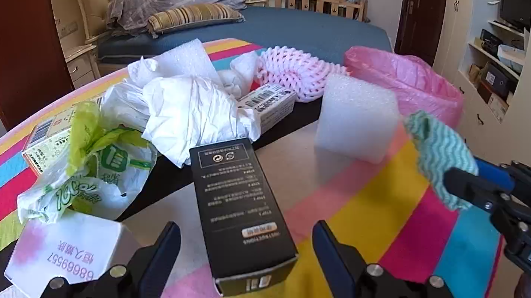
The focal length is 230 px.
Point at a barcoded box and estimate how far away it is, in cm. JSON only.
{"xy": [268, 105], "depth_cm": 20.1}
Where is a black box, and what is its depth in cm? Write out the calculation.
Location: (240, 209)
Edge pixels: (201, 224), (278, 207)
Size in the image = √((278 − 201)² + (224 − 207)²) = 79 px
Actual size ≈ 3.8 cm
Distance from the camera = focal length × actual size ÷ size in the image = 230 × 3.8 ÷ 79 = 11.1 cm
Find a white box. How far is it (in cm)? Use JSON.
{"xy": [64, 252], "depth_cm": 9.1}
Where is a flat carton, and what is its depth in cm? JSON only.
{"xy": [49, 131], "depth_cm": 14.9}
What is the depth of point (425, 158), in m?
0.13
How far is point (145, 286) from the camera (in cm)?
7.0
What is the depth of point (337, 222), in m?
0.15
